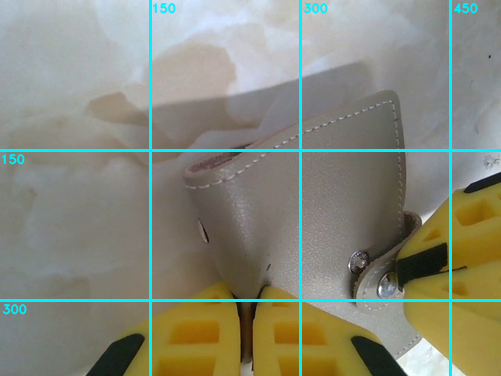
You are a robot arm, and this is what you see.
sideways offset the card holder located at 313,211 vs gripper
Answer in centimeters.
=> 1.9 cm right
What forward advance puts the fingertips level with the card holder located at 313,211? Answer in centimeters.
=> 0.7 cm
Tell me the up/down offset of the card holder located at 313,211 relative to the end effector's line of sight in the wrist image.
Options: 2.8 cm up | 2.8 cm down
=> 2.8 cm up
